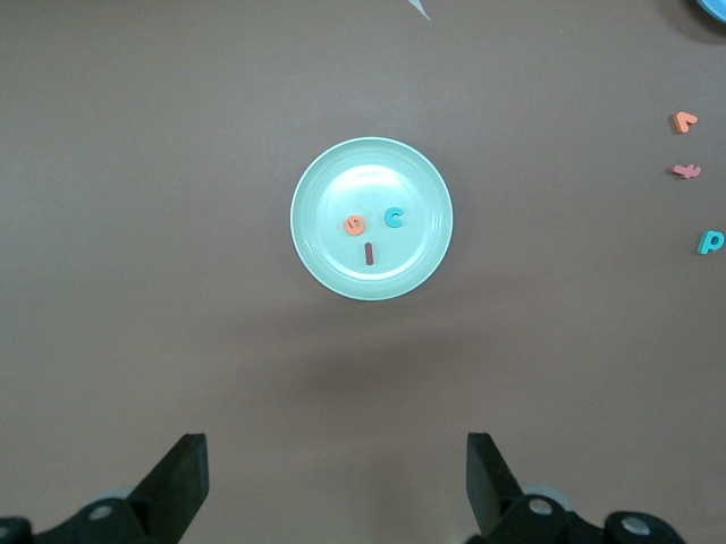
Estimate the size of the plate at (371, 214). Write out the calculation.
Actual size: about 19.6 cm
Edge pixels: (371, 137), (371, 299)
Apparent size = 299 - 137 = 162 px
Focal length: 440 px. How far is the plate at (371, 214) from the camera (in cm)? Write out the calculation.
Depth = focal length * actual size / apparent size = 440 * 19.6 / 162 = 53.2 cm
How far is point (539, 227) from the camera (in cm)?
56.1
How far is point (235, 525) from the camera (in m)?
0.63
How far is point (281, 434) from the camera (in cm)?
60.4
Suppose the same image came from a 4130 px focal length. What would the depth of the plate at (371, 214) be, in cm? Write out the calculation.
Depth = focal length * actual size / apparent size = 4130 * 19.6 / 162 = 499.7 cm
